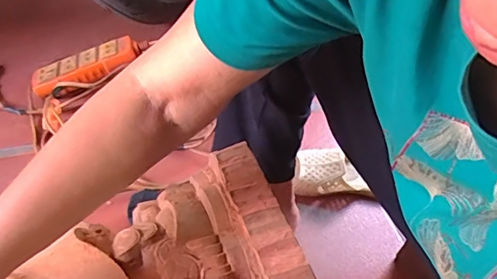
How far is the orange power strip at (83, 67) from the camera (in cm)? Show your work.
Edge pixels: (32, 89), (149, 43)
Actual size ≈ 22.6 cm
Size in the image = sqrt((149 - 32)^2 + (89 - 43)^2) = 126 px
Focal length ≈ 470 px
Distance = focal length * actual size / size in the image = 470 * 22.6 / 126 = 84.3 cm
